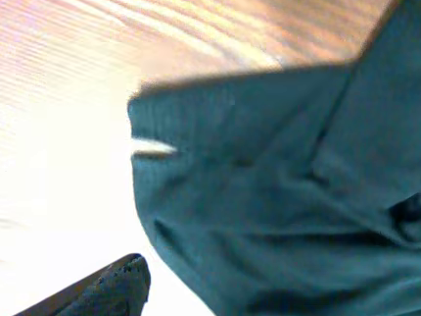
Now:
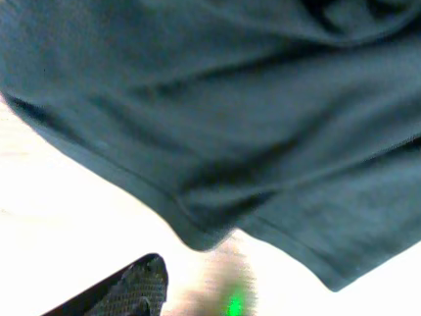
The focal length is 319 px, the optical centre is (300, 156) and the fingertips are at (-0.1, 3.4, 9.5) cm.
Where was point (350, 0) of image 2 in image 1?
out of view
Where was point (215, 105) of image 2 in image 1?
[304, 256]
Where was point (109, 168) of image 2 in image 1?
[194, 278]
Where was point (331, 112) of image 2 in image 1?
[389, 280]
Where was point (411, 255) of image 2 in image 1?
out of view
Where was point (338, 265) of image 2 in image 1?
out of view
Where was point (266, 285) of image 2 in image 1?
out of view
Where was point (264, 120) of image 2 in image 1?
[338, 273]
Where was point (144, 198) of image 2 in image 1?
[215, 309]
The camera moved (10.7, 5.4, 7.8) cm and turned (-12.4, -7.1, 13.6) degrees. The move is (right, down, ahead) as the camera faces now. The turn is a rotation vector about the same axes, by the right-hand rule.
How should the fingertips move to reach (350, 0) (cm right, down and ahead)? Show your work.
In image 1: out of view, so can't triangulate
Estimated depth ≈ 17.2 cm
Right of the camera = (x - centre x) * depth / focal length = (350 - 300) * 17.2 / 319 = 2.7 cm
Down from the camera = (y - centre y) * depth / focal length = (0 - 156) * 17.2 / 319 = -8.4 cm
From the fingertips = (right, down, depth) - fingertips = (2.7, -8.4, 17.2) - (-0.1, 3.4, 9.5) = (2.8, -11.8, 7.7) cm
Between the fingers? no
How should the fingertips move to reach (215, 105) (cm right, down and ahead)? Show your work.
In image 1: (304, 256)
Lens distortion: small
Corrected for the turn = (304, 256) rotated by (12.4, 7.1, -13.6) degrees = (357, 177)
Disparity in x = 357 - 215 = 142 px
Pixels from centre = 357 - 300 = 57 px
Depth = (focal length * move right - pixels from centre * move ahead) / disparity = (319 * 10.7 - 57 * 7.8) / 142 = (3413.3 - 444.6) / 142 = 2968.7 / 142 = 20.9 cm
Right of the camera = (x - centre x) * depth / focal length = (215 - 300) * 20.9 / 319 = -5.6 cm
Down from the camera = (y - centre y) * depth / focal length = (105 - 156) * 20.9 / 319 = -3.3 cm
From the fingertips = (right, down, depth) - fingertips = (-5.6, -3.3, 20.9) - (-0.1, 3.4, 9.5) = (-5.5, -6.7, 11.4) cm
Between the fingers? no
